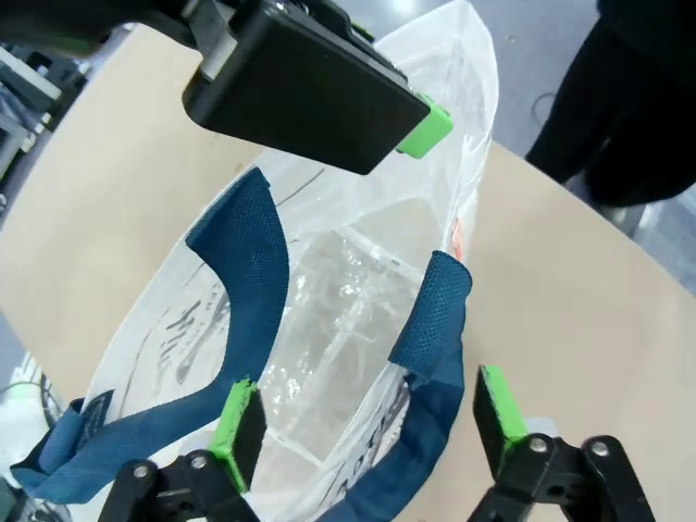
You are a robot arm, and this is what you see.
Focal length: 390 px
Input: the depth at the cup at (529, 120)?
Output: not visible
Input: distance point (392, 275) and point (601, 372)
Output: 0.232 m
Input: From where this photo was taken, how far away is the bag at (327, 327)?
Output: 0.401 m
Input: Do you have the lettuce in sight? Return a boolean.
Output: false
